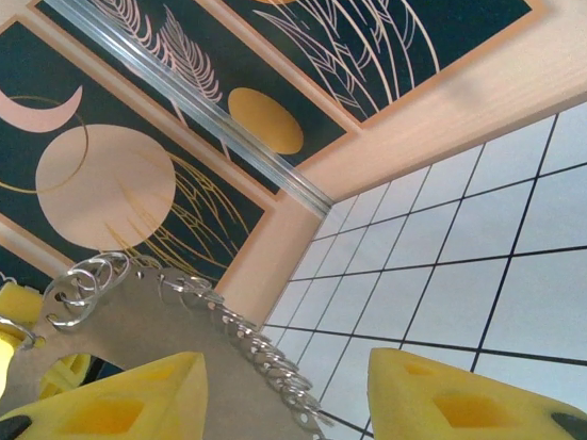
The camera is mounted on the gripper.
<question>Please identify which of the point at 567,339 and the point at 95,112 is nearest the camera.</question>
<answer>That's the point at 567,339.</answer>
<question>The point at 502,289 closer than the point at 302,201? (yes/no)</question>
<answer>yes</answer>
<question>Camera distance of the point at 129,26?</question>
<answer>Somewhere near 80.4 cm.</answer>
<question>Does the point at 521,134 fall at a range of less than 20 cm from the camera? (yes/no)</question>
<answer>no</answer>
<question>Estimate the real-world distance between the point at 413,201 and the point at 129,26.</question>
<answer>Around 63.5 cm, point to point.</answer>
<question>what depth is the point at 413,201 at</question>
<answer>I'd say 63.8 cm.</answer>
